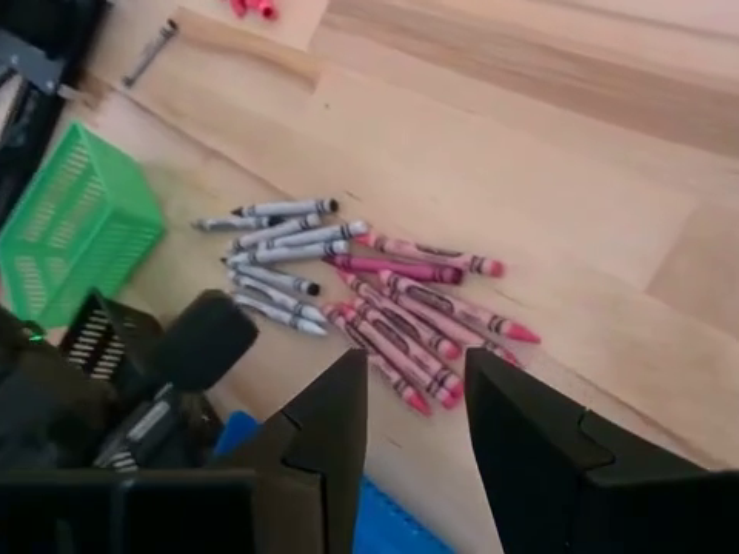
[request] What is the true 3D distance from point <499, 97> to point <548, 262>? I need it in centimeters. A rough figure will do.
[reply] My estimate is 10 cm.
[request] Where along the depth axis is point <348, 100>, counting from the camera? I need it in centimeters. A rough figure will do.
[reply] Close to 33 cm.
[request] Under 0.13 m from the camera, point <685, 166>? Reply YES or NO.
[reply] NO
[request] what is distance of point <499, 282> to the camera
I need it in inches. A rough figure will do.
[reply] Estimated at 10 in.
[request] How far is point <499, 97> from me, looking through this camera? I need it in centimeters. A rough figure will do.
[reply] That's 27 cm.
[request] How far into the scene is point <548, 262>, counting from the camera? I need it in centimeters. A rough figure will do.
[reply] 25 cm, roughly.
